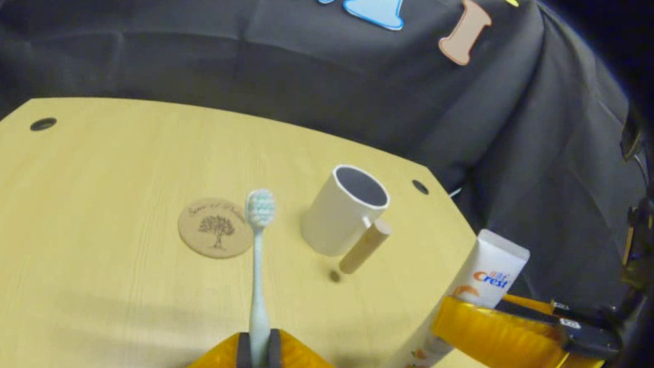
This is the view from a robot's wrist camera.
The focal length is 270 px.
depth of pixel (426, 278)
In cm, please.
41.2 cm, roughly.
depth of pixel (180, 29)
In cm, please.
52.2 cm, roughly.
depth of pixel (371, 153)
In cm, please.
76.1 cm, roughly.
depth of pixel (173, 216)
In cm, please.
27.6 cm, roughly.
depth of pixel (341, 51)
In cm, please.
66.8 cm, roughly.
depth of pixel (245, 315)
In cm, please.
21.9 cm, roughly.
